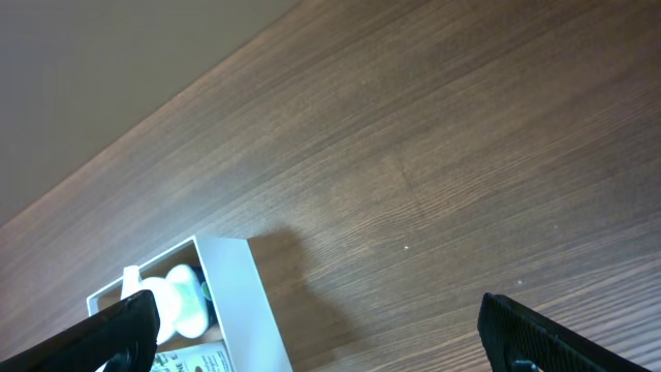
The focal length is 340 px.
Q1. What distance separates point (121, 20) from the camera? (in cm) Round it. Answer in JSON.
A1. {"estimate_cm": 43}

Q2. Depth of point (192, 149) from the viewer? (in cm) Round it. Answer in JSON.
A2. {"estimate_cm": 54}

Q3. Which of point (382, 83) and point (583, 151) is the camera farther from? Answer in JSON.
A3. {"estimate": "point (382, 83)"}

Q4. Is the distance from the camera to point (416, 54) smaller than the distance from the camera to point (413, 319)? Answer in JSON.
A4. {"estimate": false}

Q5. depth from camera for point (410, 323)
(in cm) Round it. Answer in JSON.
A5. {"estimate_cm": 37}

